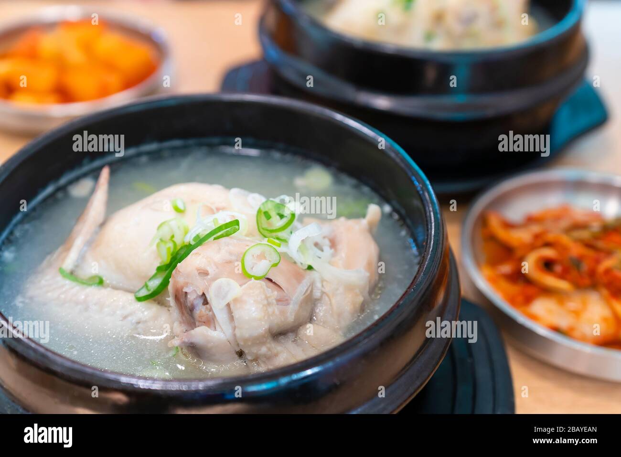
Compute the norm of the vector from the black trivet under bowl at pixel (476, 175) to the sliced green onion garnish at pixel (179, 258). (Unit: m)

roughly 0.206 m

How much does the black trivet under bowl at pixel (476, 175) measure along its longest side? (Unit: m)

I'd put the black trivet under bowl at pixel (476, 175) at 0.209 m.

Length of the sliced green onion garnish at pixel (179, 258) (longest side)? (Unit: m)

close to 0.046 m

